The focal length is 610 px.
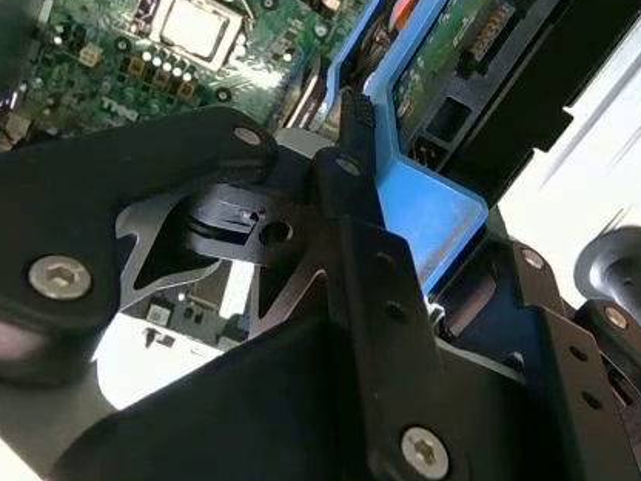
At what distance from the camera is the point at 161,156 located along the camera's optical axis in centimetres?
9.8

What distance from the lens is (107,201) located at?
0.085 m

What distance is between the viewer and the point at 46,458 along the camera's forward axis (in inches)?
2.64

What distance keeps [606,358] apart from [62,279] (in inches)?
3.66

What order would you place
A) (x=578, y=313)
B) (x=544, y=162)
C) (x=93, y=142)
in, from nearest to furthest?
(x=93, y=142), (x=578, y=313), (x=544, y=162)

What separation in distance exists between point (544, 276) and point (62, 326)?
0.300 ft

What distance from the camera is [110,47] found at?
41.8cm

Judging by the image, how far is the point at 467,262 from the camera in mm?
136

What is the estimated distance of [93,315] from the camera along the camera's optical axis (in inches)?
2.79

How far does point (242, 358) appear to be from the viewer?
77 millimetres

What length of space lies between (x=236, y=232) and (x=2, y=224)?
46 mm

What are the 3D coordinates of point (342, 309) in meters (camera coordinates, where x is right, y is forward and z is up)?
(0.003, 0.083, -0.009)

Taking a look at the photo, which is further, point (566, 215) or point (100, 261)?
point (566, 215)

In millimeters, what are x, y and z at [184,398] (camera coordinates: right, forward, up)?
(-15, 69, -17)

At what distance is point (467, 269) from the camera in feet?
0.446

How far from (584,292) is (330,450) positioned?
529 millimetres

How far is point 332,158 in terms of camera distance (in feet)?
0.399

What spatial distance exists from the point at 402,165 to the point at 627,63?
38.3 cm

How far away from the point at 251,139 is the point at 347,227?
29mm

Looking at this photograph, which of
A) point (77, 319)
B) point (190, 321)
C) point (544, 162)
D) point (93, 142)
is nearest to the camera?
point (77, 319)

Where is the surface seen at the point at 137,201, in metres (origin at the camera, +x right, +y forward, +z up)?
(-0.026, 0.089, 0.006)

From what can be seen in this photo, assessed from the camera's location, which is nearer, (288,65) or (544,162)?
(288,65)

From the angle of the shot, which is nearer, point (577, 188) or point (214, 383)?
point (214, 383)
